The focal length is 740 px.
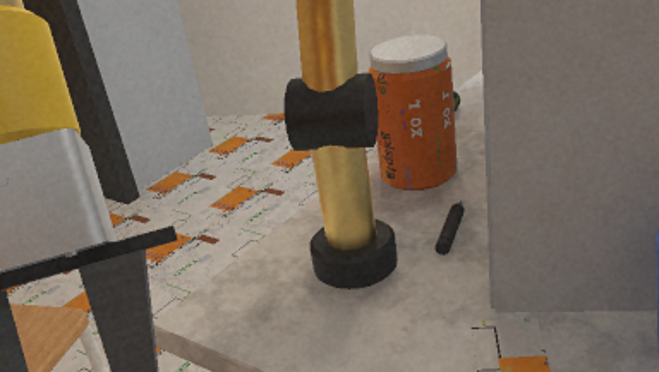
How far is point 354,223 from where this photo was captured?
0.670 m

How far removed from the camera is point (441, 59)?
0.783 metres

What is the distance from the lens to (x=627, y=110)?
52.8 centimetres

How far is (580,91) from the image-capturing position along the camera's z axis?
0.527m

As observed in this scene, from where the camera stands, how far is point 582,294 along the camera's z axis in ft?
1.983

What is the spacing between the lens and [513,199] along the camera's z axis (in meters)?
0.574

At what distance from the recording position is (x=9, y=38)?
0.883 feet

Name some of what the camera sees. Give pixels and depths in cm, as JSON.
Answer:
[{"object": "marker", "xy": [450, 228], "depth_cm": 73.0}, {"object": "jar", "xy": [414, 112], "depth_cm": 78.8}]

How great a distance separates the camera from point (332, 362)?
0.599 metres
